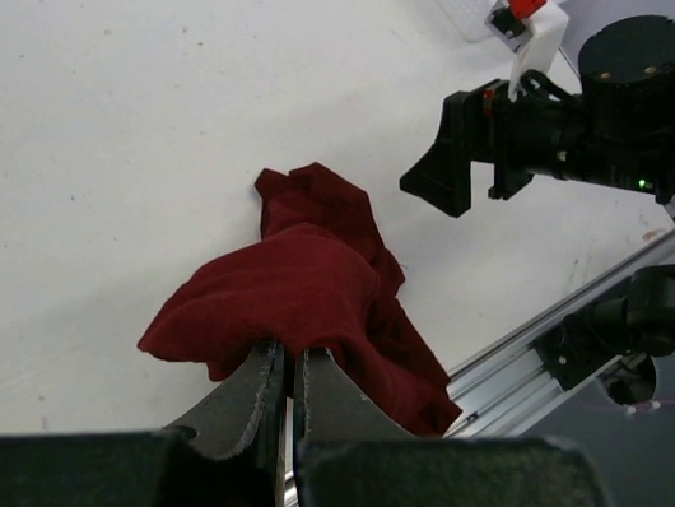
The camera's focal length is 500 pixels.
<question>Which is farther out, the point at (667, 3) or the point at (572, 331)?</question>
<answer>the point at (667, 3)</answer>
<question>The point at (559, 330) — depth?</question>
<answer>60.7cm</answer>
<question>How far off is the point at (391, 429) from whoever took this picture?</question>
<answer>7.5cm</answer>
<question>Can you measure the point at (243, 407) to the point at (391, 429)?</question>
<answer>2.6cm</answer>
